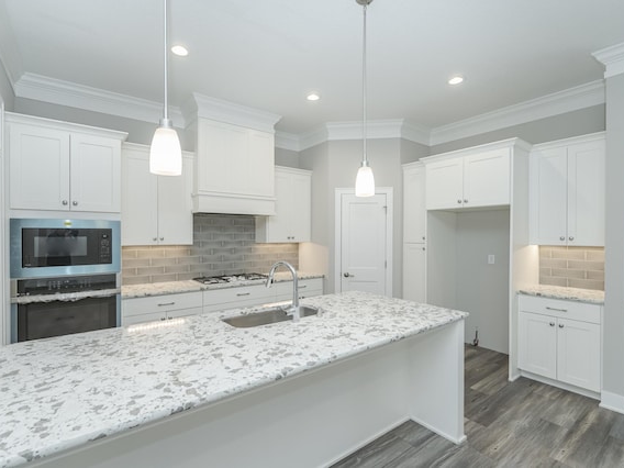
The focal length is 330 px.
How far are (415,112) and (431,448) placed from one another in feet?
10.7

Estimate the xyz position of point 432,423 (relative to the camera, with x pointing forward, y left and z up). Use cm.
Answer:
(239, -86, -135)

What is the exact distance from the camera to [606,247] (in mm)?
2738

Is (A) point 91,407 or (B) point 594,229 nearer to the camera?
(A) point 91,407

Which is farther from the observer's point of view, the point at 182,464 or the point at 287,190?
the point at 287,190

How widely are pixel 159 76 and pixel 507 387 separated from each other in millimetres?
4239

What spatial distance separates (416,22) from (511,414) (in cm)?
301

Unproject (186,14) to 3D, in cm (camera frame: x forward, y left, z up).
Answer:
(213, 82, 142)

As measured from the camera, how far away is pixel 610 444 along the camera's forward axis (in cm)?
229

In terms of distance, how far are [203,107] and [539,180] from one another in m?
3.46

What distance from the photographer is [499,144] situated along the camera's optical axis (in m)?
3.25

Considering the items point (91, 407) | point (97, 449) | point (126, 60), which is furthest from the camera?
point (126, 60)

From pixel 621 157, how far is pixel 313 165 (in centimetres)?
307

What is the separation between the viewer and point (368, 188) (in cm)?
225

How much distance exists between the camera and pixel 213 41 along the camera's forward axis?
2.43m

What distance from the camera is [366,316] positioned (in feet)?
6.62

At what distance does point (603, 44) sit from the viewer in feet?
8.26

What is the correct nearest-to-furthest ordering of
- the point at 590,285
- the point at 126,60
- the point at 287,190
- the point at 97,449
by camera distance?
the point at 97,449 < the point at 126,60 < the point at 590,285 < the point at 287,190

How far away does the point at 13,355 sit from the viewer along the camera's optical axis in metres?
1.37

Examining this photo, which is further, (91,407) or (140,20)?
(140,20)

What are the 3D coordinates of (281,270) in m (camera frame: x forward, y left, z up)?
(4.48, 0.41, -0.50)

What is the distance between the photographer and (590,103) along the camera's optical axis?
324cm

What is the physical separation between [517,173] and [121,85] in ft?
12.6
